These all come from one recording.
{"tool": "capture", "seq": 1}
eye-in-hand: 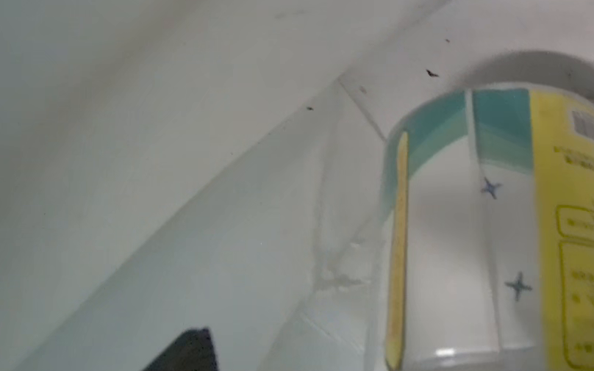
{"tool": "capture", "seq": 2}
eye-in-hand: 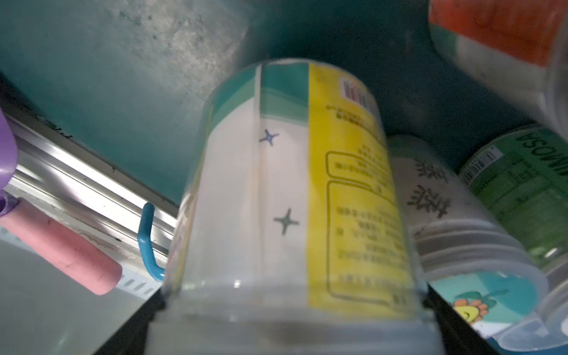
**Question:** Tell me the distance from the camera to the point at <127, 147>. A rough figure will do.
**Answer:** 6 in

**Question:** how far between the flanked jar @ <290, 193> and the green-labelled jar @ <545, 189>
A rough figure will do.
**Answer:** 6 in

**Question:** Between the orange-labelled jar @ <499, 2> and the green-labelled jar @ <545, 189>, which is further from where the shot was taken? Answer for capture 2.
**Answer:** The green-labelled jar

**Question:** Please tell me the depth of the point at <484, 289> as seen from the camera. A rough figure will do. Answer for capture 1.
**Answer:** 4 in

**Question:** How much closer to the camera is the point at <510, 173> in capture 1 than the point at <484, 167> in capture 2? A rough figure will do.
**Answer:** 2 in

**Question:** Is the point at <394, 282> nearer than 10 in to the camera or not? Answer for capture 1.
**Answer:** Yes

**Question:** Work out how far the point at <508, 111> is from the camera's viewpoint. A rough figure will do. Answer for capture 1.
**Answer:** 5 in

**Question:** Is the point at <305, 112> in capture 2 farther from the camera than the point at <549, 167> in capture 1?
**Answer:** No

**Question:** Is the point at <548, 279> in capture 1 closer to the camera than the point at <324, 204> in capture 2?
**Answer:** No

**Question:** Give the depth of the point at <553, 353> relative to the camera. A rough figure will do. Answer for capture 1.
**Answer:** 4 in

